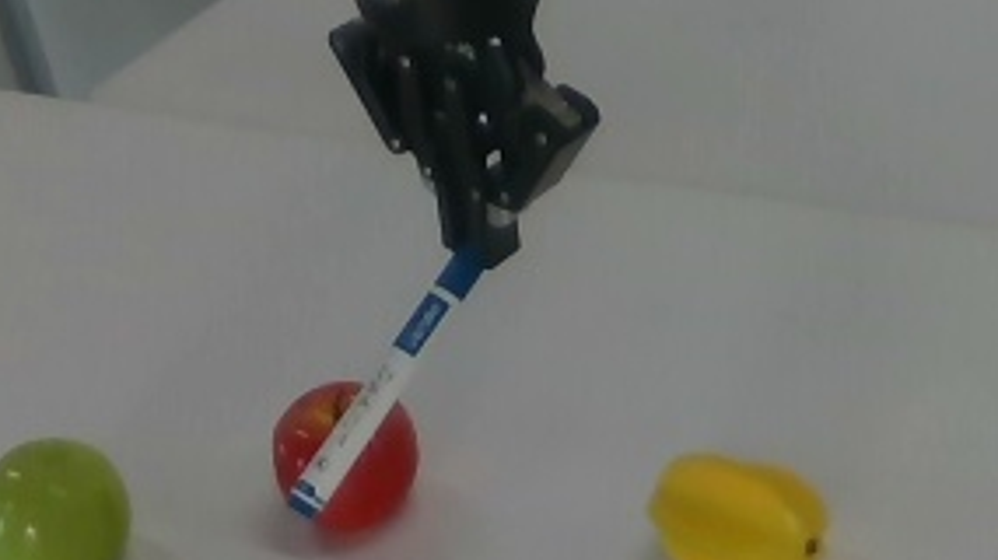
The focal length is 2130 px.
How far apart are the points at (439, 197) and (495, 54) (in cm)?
10.1
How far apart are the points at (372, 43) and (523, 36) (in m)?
0.09
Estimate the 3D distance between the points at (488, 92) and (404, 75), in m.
0.04
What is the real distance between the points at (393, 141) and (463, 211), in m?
0.04
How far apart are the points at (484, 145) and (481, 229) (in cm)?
4.7
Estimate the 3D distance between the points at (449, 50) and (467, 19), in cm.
3.8
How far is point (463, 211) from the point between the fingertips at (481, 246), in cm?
1.8
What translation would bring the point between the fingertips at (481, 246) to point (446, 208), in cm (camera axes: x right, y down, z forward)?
-1.3, -1.6, -1.7
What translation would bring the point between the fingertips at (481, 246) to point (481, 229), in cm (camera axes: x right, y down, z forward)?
0.3, -0.7, -2.7
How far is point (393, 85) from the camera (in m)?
0.90
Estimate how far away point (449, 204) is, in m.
0.92
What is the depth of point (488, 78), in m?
0.84
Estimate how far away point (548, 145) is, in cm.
84.0
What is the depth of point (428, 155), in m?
0.90
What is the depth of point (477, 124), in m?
0.87
